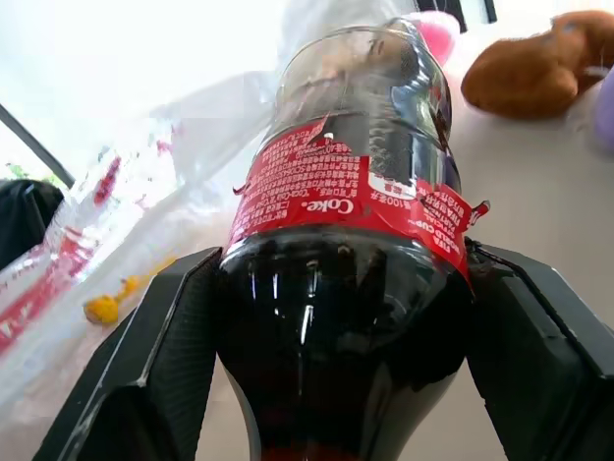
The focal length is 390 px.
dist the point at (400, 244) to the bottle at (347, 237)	10 mm
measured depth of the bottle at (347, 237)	70 mm
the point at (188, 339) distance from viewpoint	70 mm
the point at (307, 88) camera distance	110 mm
